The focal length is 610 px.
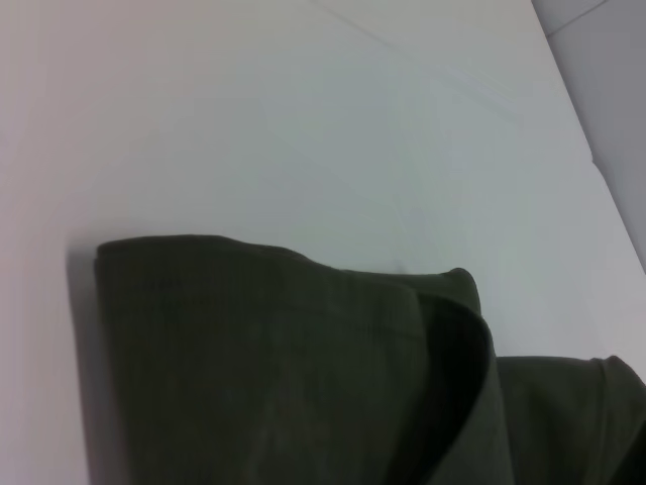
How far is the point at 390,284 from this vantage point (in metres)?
0.23

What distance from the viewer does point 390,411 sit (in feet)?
0.69

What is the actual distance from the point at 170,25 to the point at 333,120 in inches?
4.20

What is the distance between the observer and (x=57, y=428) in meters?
0.17

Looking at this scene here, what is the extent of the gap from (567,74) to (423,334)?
0.71 metres

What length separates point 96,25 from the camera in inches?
9.40

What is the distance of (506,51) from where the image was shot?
67.2 centimetres

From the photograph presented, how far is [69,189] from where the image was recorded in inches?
7.92

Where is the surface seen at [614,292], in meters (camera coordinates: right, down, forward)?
(0.297, 0.046, 0.619)

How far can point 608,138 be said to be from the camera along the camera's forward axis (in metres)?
0.79

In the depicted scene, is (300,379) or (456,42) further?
(456,42)

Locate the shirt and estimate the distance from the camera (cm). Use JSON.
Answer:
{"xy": [283, 364], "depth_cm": 18.5}

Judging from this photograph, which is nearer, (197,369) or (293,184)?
(197,369)

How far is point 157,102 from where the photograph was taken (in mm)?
247

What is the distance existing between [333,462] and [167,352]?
0.202 ft

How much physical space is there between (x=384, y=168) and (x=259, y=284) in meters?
0.20

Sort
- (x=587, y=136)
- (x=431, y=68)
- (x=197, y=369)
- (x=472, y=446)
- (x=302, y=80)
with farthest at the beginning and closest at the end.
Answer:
(x=587, y=136) > (x=431, y=68) > (x=302, y=80) > (x=472, y=446) > (x=197, y=369)

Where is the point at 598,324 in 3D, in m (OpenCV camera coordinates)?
(0.246, 0.068, 0.541)
